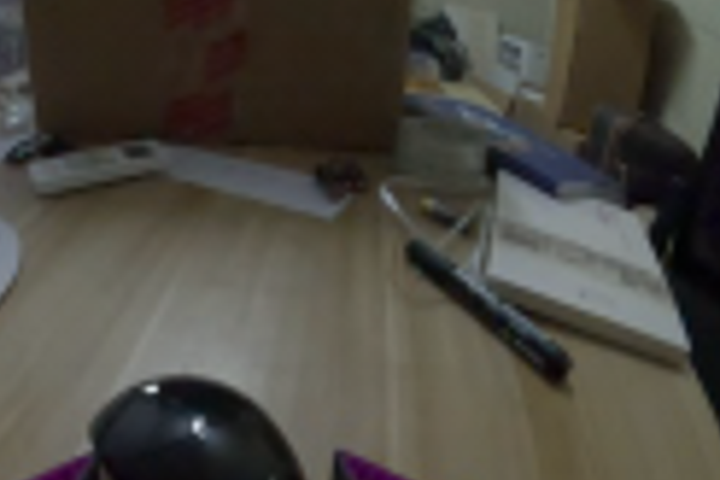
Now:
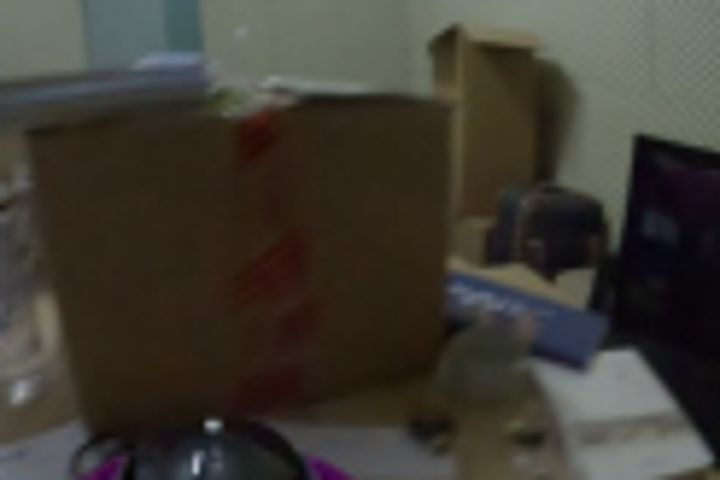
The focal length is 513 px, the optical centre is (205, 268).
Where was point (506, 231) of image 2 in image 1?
[596, 145]
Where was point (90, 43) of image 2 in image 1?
out of view
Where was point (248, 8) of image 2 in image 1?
out of view
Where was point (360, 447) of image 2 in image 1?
[256, 177]
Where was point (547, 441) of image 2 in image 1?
[462, 227]
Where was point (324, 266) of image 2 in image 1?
[256, 1]
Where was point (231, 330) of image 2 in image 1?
[162, 48]
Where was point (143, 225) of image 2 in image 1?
out of view
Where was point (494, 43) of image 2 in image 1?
out of view
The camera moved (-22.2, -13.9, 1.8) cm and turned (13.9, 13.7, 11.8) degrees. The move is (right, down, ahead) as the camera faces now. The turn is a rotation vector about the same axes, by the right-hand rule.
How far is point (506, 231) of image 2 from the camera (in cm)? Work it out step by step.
Same point in image 1: (596, 145)
Lens distortion: too large to triangulate
Estimated depth ≈ 170.6 cm
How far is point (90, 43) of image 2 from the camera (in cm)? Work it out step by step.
Same point in image 1: out of view, so can't triangulate
Estimated depth ≈ 345.6 cm
